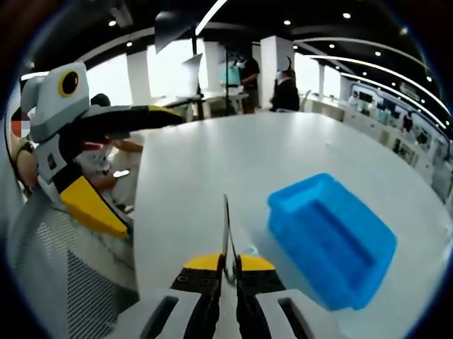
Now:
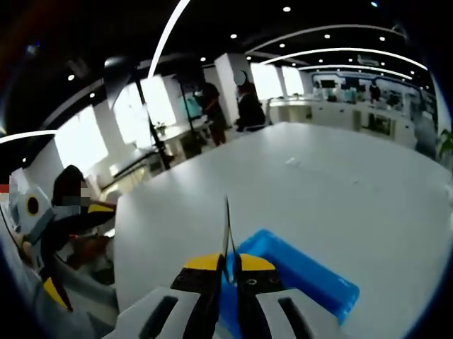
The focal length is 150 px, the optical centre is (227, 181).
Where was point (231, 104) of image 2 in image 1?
[268, 85]
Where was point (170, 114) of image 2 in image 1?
[206, 78]
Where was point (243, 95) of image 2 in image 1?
[285, 79]
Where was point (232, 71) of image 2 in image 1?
[276, 55]
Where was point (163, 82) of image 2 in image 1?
[204, 47]
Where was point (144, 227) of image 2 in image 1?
[180, 159]
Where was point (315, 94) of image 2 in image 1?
[350, 102]
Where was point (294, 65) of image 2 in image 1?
[337, 68]
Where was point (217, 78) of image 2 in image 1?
[260, 56]
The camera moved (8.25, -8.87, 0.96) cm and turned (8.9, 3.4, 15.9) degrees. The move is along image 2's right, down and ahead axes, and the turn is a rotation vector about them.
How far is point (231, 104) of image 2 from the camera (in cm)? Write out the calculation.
Same point in image 1: (268, 85)
Lens distortion: too large to triangulate
Depth ~ 343.3 cm
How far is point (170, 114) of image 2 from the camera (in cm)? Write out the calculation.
Same point in image 1: (206, 78)
Lens distortion: too large to triangulate
Depth ~ 349.7 cm
